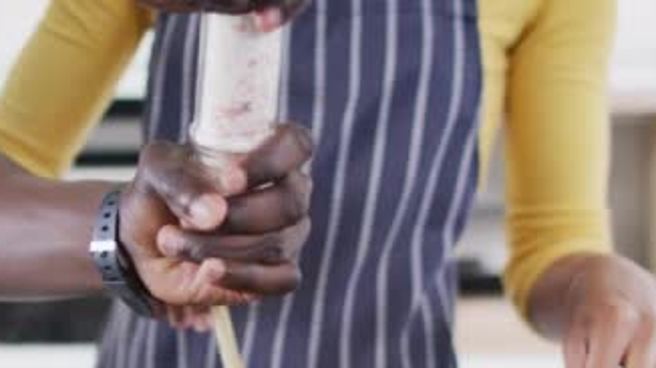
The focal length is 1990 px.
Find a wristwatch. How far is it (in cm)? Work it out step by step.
Pixel: (119, 260)
Endpoints: (103, 200), (145, 316)
Apparent size = √((145 - 103)² + (316 - 200)²) = 123 px
Actual size ≈ 6.8 cm
Distance from the camera = focal length × actual size / apparent size = 1990 × 6.8 / 123 = 110.0 cm
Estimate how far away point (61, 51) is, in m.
1.437
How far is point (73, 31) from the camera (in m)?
1.435
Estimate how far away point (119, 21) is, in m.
1.439
